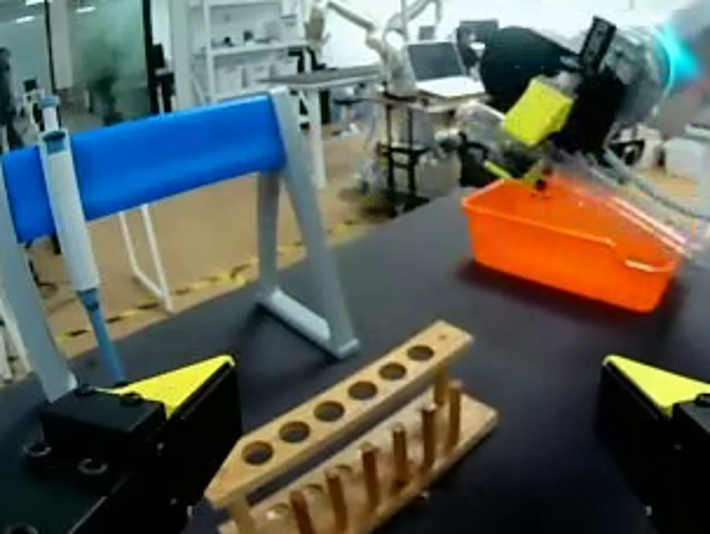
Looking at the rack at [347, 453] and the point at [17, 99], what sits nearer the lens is the rack at [347, 453].
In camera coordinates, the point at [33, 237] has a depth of 0.3 m.
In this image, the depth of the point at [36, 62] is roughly 4.4 m.
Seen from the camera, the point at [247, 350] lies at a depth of 0.5 m.
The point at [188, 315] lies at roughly 0.6 m from the camera.
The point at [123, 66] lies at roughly 5.1 m from the camera.
